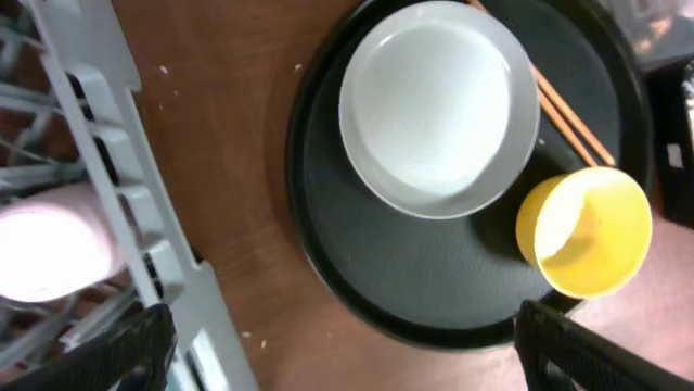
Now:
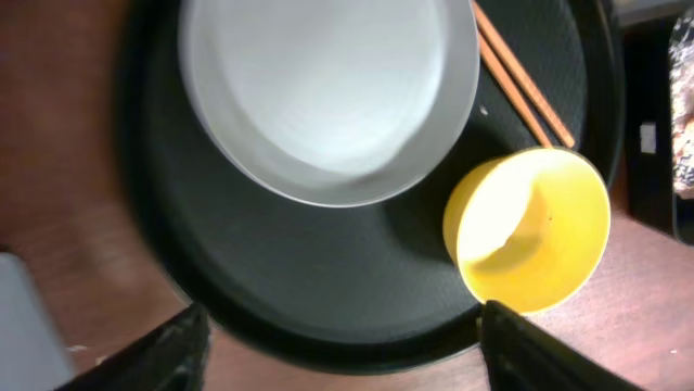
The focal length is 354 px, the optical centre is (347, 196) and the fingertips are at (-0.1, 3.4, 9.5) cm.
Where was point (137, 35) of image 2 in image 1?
[303, 102]
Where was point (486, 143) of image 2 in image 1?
[544, 166]
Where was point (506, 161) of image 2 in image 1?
[565, 179]
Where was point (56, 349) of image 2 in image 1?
[235, 334]
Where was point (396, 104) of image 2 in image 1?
[477, 140]
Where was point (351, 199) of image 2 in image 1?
[448, 212]
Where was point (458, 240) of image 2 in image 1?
[534, 242]
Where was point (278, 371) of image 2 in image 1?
[394, 352]
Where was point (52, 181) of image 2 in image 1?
[235, 209]
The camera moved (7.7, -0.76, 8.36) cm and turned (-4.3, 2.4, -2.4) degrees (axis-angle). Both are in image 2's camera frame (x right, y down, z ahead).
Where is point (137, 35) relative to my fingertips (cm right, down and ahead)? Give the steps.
Same point in image 1: (303, 102)
Lens distortion: small
Without the rotation = (303, 102) rotated by (4.3, -2.4, 2.4) degrees = (291, 70)
Disparity in x = 291 - 137 = 154 px
Pixels from centre = 291 - 347 = -56 px
Depth = (focal length · move right - pixels from centre · move ahead) / disparity = (354 · 7.7 - (-56) · 8.36) / 154 = (2725.8 - (-468.16)) / 154 = 3193.96 / 154 = 20.7 cm
Right of the camera ≈ -12.5 cm
Down from the camera ≈ -9.6 cm
From the fingertips = (right, down, depth) - fingertips = (-12.5, -9.6, 20.7) - (-0.1, 3.4, 9.5) = (-12.4, -13.0, 11.2) cm
Between the fingers? no
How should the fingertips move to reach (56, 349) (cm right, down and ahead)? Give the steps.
Same point in image 1: (235, 334)
Lens distortion: small
Without the rotation = (235, 334) rotated by (4.3, -2.4, 2.4) degrees = (216, 301)
Disparity in x = 216 - 56 = 160 px
Pixels from centre = 216 - 347 = -131 px
Depth = (focal length · move right - pixels from centre · move ahead) / disparity = (354 · 7.7 - (-131) · 8.36) / 160 = (2725.8 - (-1095.16)) / 160 = 3820.96 / 160 = 23.9 cm
Right of the camera ≈ -19.9 cm
Down from the camera ≈ 10.5 cm
From the fingertips = (right, down, depth) - fingertips = (-19.9, 10.5, 23.9) - (-0.1, 3.4, 9.5) = (-19.8, 7.1, 14.4) cm
Between the fingers? no
